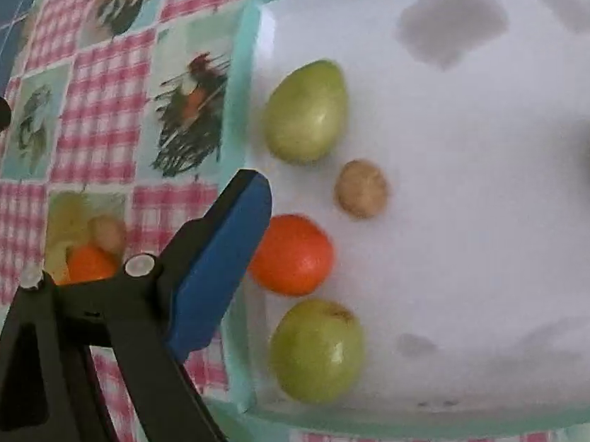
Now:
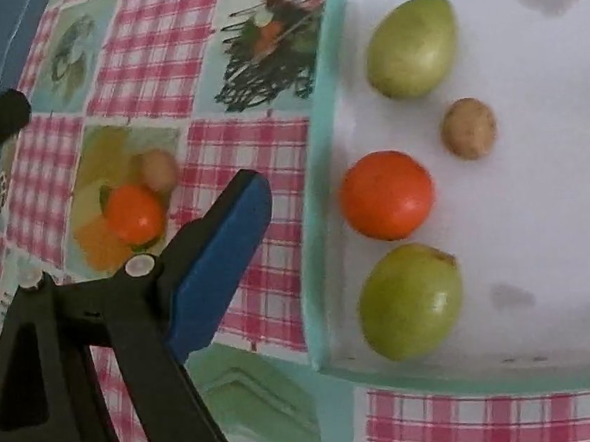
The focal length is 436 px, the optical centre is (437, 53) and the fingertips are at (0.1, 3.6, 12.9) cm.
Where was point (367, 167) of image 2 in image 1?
[272, 229]
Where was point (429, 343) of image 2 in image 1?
[337, 390]
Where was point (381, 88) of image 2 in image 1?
[279, 155]
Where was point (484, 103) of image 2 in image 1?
[372, 164]
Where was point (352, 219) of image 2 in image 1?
[260, 277]
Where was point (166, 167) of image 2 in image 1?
[115, 230]
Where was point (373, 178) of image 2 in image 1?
[276, 240]
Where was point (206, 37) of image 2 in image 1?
[142, 106]
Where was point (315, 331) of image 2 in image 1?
[238, 377]
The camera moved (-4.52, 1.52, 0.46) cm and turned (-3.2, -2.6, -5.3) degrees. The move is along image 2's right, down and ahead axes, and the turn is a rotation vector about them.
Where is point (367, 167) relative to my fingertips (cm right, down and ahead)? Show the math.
In image 1: (272, 229)
Lens distortion: too large to triangulate
Depth ≈ 17.4 cm
Right of the camera ≈ -2.9 cm
Down from the camera ≈ 4.7 cm
From the fingertips = (right, down, depth) - fingertips = (-2.9, 4.7, 17.4) - (0.1, 3.6, 12.9) = (-3.0, 1.1, 4.5) cm
Between the fingers? no
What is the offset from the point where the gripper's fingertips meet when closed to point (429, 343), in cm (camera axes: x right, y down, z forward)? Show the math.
In image 1: (337, 390)
Lens distortion: too large to triangulate
Depth ≈ 13.9 cm
Right of the camera ≈ -0.3 cm
Down from the camera ≈ 11.0 cm
From the fingertips = (right, down, depth) - fingertips = (-0.3, 11.0, 13.9) - (0.1, 3.6, 12.9) = (-0.4, 7.4, 1.0) cm
Between the fingers? no
